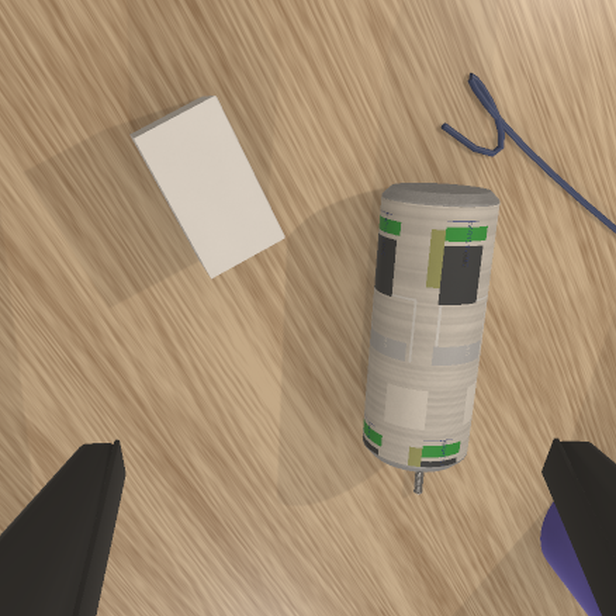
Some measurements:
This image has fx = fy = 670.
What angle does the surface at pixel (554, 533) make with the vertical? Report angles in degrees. 7 deg
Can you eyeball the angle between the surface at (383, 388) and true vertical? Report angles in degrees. 21 deg
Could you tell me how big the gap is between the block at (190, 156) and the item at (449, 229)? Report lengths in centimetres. 5 cm
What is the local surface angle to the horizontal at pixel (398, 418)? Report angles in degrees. 47 deg
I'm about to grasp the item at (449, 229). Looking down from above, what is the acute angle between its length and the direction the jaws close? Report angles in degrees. 88 deg
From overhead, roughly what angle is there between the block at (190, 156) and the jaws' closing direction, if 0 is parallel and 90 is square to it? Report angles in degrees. 64 deg
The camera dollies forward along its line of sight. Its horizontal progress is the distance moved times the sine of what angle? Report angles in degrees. 24 deg
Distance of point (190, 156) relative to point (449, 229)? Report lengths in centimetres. 11 cm
